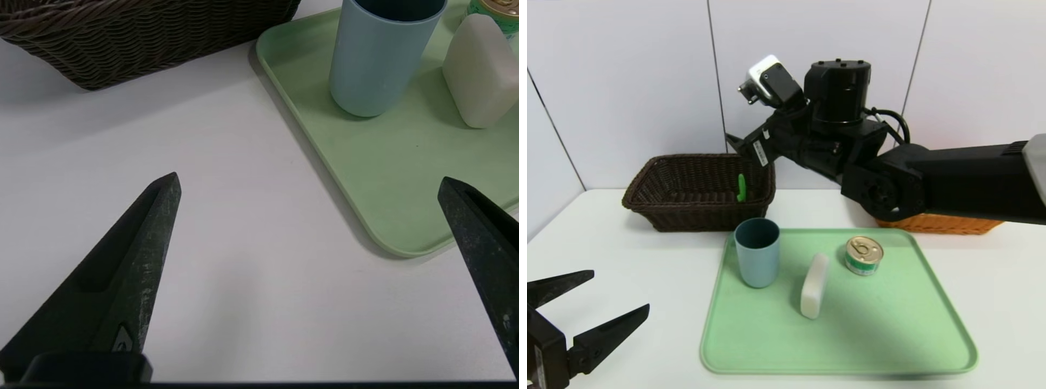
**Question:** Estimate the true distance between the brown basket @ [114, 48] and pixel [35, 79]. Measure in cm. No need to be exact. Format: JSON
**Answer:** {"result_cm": 11}

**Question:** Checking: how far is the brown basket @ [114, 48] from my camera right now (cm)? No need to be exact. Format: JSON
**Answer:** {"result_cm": 29}

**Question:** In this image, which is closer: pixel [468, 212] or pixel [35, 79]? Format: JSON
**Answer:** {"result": "pixel [468, 212]"}

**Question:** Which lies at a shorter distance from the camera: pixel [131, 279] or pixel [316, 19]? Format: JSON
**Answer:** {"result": "pixel [131, 279]"}

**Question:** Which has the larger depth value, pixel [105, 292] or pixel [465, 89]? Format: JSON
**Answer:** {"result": "pixel [465, 89]"}

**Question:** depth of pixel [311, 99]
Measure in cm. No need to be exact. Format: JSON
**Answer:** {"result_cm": 32}

